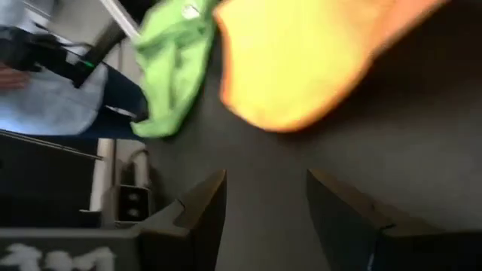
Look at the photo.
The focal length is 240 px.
> How far forward until the jaws are level with the orange towel at [275, 89] (inches)?
Around 3.6 inches to go.
> Do you know how far the fingertips are from the cloth at [173, 44] (inches)?
About 11.5 inches.
> sideways + vertical offset from gripper axis to the orange towel at [275, 89]
(in inches)
I'd say 0.6 inches right and 0.9 inches up.
